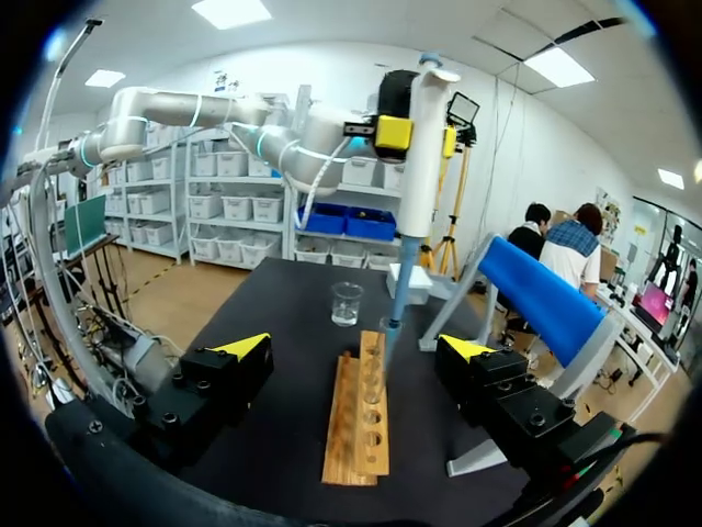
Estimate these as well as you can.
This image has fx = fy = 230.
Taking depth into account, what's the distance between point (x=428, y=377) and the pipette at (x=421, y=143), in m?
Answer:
That's roughly 0.402 m.
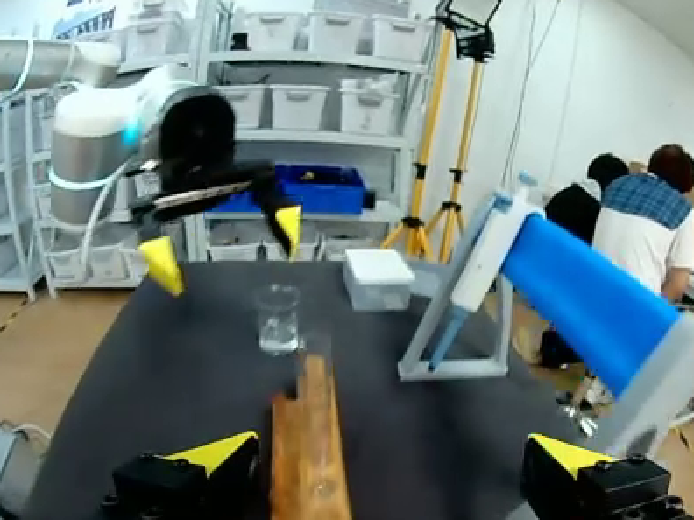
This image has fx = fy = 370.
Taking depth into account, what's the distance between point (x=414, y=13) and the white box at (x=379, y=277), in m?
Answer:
That's roughly 2.191 m.
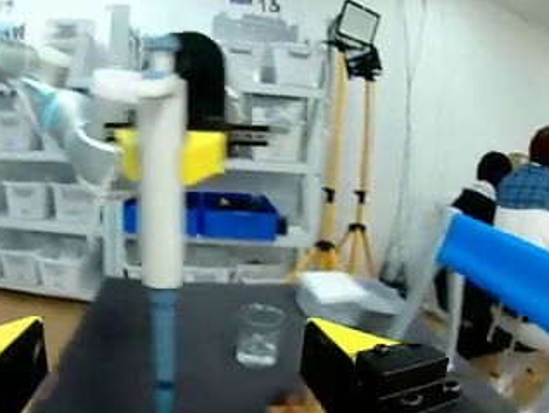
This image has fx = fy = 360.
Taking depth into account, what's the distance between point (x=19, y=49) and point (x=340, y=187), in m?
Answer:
That's roughly 2.269 m.
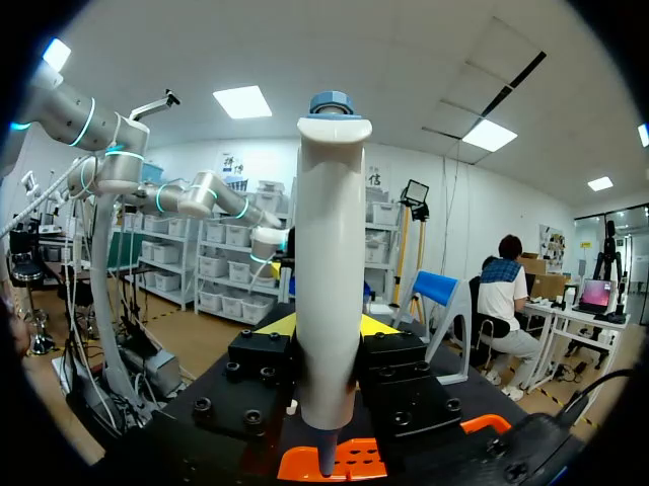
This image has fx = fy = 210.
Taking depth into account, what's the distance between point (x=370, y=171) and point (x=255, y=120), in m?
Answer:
That's roughly 1.753 m.
